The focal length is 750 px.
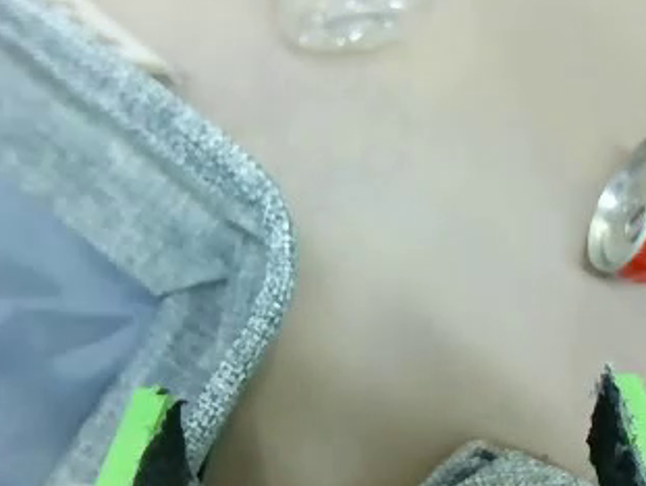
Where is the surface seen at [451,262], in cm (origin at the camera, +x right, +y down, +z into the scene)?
(4.6, 0.7, 26.8)

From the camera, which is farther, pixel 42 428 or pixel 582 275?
pixel 582 275

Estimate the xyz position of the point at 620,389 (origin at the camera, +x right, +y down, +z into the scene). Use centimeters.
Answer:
(5.3, 2.7, 12.8)

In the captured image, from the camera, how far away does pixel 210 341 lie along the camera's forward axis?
23.7 centimetres

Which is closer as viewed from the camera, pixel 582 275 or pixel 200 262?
pixel 200 262

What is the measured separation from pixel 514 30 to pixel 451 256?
91mm

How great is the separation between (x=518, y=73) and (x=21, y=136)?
182mm

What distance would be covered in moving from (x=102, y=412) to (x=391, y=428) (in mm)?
100

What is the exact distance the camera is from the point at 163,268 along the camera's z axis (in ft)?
0.81

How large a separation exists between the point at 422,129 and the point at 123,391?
14.0 cm

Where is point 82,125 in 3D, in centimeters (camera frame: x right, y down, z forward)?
(-8.0, -3.8, 23.9)

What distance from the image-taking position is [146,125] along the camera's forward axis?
0.18 meters

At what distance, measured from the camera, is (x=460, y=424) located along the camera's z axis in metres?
0.26

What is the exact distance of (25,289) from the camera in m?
0.25

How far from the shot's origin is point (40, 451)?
0.800ft

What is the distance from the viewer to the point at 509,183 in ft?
0.89

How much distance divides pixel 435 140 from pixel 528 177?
0.124 ft

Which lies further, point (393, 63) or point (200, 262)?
point (393, 63)

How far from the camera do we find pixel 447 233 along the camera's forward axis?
26.8cm

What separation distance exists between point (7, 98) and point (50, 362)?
0.09 metres

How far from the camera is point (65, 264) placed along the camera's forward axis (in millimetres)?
249
